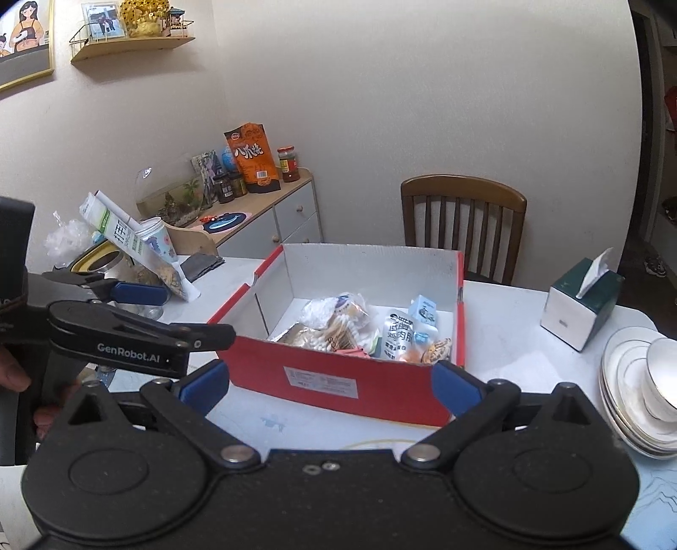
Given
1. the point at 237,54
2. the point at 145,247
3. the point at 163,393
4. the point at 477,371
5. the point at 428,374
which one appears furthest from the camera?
the point at 237,54

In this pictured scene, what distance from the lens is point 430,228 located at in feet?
3.732

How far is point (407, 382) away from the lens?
0.275m

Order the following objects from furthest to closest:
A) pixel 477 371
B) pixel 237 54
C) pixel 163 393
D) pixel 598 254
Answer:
pixel 237 54, pixel 598 254, pixel 477 371, pixel 163 393

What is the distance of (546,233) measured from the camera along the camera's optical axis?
0.962 m

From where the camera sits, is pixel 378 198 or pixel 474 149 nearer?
pixel 474 149

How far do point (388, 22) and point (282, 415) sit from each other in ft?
3.734

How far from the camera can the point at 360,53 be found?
0.858 metres

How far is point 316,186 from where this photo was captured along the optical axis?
1.233 meters

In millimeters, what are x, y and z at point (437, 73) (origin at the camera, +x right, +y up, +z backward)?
(341, 702, -811)

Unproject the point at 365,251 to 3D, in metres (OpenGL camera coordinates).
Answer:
(0.047, 0.055, -0.456)

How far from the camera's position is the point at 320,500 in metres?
0.045

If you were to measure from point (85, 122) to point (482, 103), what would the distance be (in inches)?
47.57

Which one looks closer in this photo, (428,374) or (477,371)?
(428,374)

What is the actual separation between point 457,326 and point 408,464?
265 mm

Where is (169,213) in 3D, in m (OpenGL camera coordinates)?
(-0.503, 0.232, -0.862)

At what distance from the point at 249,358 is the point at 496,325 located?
350 mm

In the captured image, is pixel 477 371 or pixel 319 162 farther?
pixel 319 162

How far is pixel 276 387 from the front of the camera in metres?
0.361

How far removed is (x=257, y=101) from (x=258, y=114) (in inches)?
2.20

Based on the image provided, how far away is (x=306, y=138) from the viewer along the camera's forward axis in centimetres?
112.1

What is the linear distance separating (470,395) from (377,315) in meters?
0.389

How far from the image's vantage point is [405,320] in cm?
38.6
